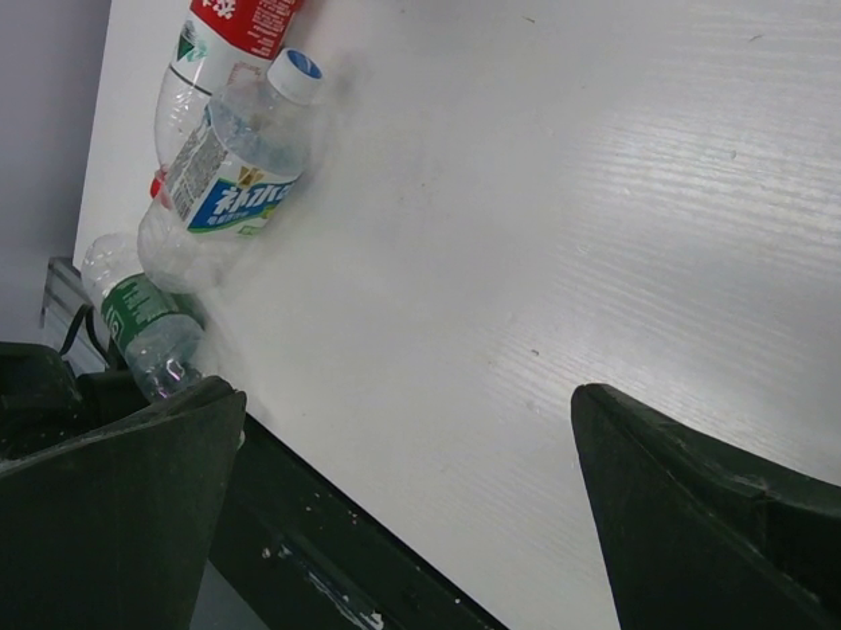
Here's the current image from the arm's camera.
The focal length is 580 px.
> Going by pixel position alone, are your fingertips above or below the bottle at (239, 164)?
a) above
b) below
b) below
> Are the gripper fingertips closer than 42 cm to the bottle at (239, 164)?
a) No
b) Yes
b) Yes
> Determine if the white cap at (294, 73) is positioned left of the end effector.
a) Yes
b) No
a) Yes
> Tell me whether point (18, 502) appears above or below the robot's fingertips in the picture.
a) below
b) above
a) below
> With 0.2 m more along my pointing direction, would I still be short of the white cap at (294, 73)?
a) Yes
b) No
a) Yes
